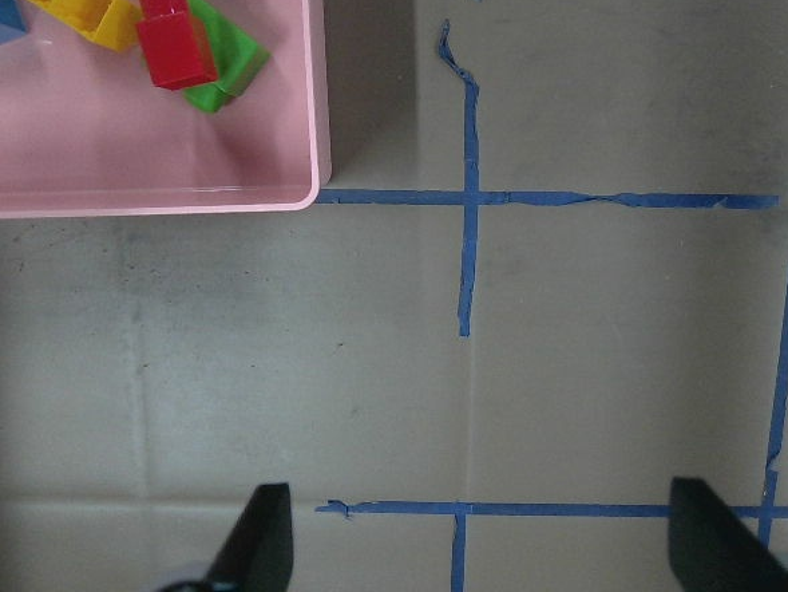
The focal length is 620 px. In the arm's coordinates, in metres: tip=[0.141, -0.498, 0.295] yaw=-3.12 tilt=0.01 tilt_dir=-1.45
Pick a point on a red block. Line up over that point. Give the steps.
Red block: pixel (169, 35)
Spot straight below the gripper: (448, 308)
Offset right in the picture ≈ -0.165 m
Offset up in the picture ≈ 0.178 m
Picture right, in the arm's axes = (cos(yaw), sin(yaw)) = (cos(-3.12), sin(-3.12)) = (-1.000, -0.022)
Picture up, in the arm's axes = (-sin(yaw), cos(yaw)) = (0.022, -1.000)
Move = offset right × picture right + offset up × picture up = -0.165 × (-1.000, -0.022) + 0.178 × (0.022, -1.000) = (0.169, -0.174) m
Target = tip + move = (0.141, -0.498) + (0.169, -0.174) = (0.310, -0.672) m
Length of the move = √(0.169² + (-0.174)²) = 0.243 m
Lined up already (within 0.02 m)? 0.243 ≥ 0.02, so no
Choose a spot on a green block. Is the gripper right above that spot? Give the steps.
Green block: pixel (229, 58)
Spot straight below the gripper: (448, 308)
Offset right in the picture ≈ -0.139 m
Offset up in the picture ≈ 0.171 m
Picture right, in the arm's axes = (cos(yaw), sin(yaw)) = (cos(-3.12), sin(-3.12)) = (-1.000, -0.022)
Picture up, in the arm's axes = (-sin(yaw), cos(yaw)) = (0.022, -1.000)
Move = offset right × picture right + offset up × picture up = -0.139 × (-1.000, -0.022) + 0.171 × (0.022, -1.000) = (0.143, -0.168) m
Target = tip + move = (0.141, -0.498) + (0.143, -0.168) = (0.284, -0.666) m
Length of the move = √(0.143² + (-0.168)²) = 0.221 m
Lined up (within 0.02 m)? 0.221 ≥ 0.02, so no
